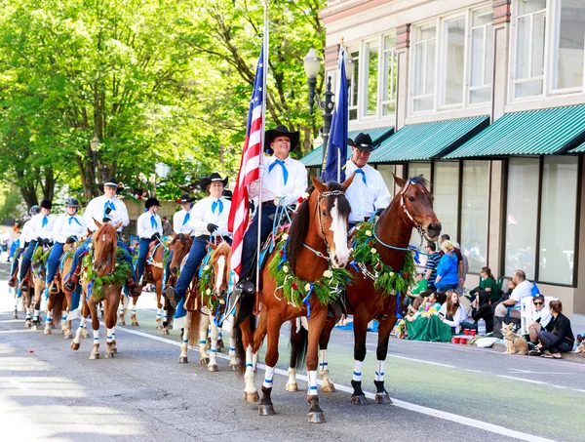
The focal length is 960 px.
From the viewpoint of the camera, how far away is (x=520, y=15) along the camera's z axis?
26.7m

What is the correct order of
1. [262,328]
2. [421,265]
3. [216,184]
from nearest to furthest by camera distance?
[262,328] < [216,184] < [421,265]

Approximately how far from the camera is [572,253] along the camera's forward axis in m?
24.3

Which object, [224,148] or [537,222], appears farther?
[224,148]

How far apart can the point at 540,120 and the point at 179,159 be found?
2372 centimetres

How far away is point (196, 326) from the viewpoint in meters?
14.9

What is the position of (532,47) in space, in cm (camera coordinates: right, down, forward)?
(664, -480, 2645)

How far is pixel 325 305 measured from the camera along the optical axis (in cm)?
1004

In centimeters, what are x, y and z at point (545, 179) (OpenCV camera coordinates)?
(675, -112, 2555)

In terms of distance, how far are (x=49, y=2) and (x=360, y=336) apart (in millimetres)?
34473

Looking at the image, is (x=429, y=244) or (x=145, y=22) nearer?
(x=429, y=244)

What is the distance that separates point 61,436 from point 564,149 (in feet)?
51.4

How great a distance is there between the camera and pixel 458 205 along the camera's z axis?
96.2 ft

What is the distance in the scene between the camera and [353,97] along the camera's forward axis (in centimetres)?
3606

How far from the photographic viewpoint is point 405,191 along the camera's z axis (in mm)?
10570

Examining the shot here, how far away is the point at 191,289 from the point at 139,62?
100.0ft

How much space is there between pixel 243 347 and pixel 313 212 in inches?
93.9

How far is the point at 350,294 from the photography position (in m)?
10.8

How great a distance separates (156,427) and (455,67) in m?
22.6

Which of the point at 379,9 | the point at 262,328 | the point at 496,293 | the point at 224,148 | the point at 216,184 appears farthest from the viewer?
the point at 224,148

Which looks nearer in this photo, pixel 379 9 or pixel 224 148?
pixel 379 9

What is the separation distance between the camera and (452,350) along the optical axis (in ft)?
61.8

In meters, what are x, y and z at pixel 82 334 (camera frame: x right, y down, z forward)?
(-3.87, 2.08, 17.62)
